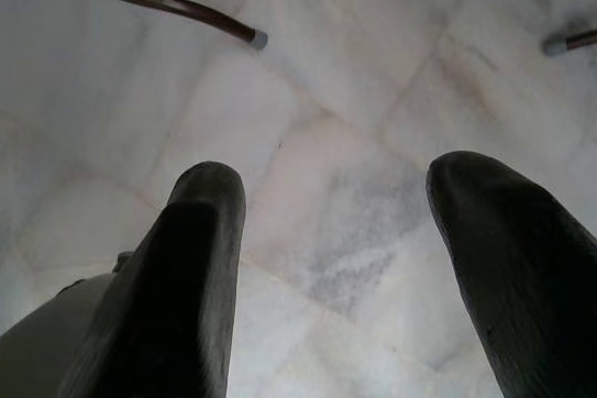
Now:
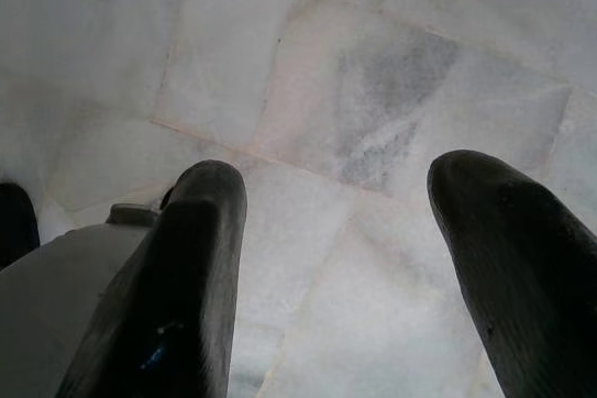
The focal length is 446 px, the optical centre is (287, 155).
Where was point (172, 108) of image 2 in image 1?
[160, 188]
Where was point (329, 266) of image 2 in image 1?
[278, 380]
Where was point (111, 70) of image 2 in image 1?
[110, 139]
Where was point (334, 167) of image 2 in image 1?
[305, 281]
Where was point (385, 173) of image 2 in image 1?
[353, 297]
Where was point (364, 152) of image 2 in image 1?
[337, 272]
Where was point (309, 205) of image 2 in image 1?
[272, 313]
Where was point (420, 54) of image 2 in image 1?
[410, 188]
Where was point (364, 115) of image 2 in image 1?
[345, 236]
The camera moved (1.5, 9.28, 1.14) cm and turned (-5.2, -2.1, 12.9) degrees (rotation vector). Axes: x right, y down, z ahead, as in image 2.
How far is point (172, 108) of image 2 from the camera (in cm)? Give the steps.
In image 1: (160, 188)
Lens distortion: small
Corrected for the turn = (160, 188) rotated by (5.2, 2.1, -12.9) degrees = (184, 173)
Disparity in y = 173 - 108 = 65 px
Pixels from centre = 173 - 155 = 18 px
Depth = (focal length · move down - pixels from centre · move ahead) / disparity = (446 · 9.28 - 18 · 1.14) / 65 = (4138.88 - 20.52) / 65 = 4118.36 / 65 = 63.4 cm
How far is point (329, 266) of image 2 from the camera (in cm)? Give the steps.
In image 1: (278, 380)
Lens distortion: small
Corrected for the turn = (278, 380) rotated by (5.2, 2.1, -12.9) degrees = (338, 327)
Disparity in y = 327 - 266 = 61 px
Pixels from centre = 327 - 155 = 172 px
Depth = (focal length · move down - pixels from centre · move ahead) / disparity = (446 · 9.28 - 172 · 1.14) / 61 = (4138.88 - 196.08) / 61 = 3942.8 / 61 = 64.6 cm
